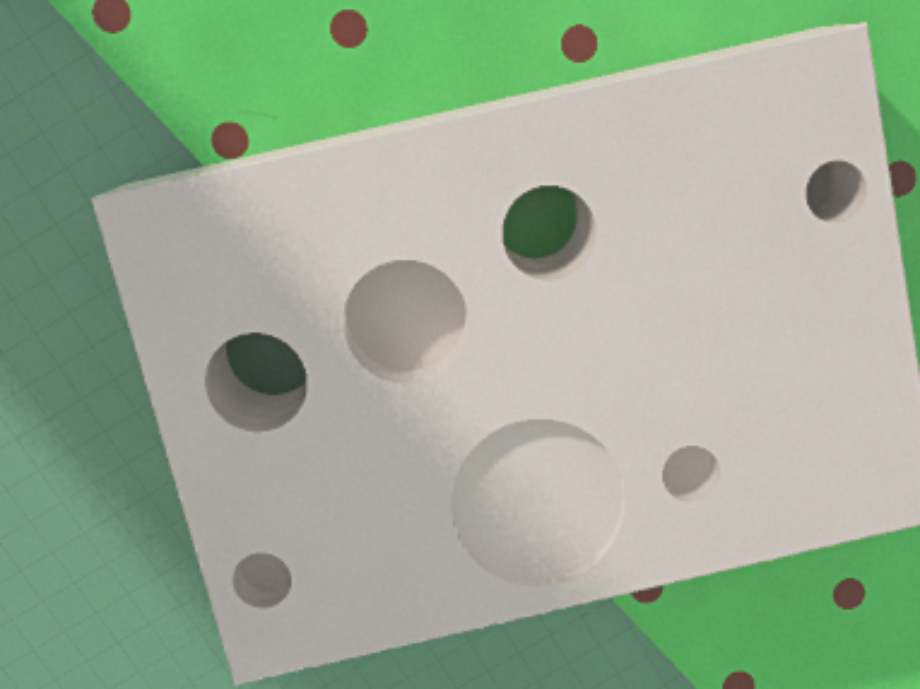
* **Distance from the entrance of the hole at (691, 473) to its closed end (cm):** 0.9
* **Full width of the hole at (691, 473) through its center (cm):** 1.3
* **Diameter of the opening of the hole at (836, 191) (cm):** 1.3
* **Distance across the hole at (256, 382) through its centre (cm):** 2.1
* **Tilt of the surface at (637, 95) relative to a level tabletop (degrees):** 0
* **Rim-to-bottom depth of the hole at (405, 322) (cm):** 1.4
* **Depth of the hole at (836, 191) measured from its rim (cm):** 2.6
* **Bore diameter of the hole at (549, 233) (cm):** 1.9
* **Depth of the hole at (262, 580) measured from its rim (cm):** 1.1
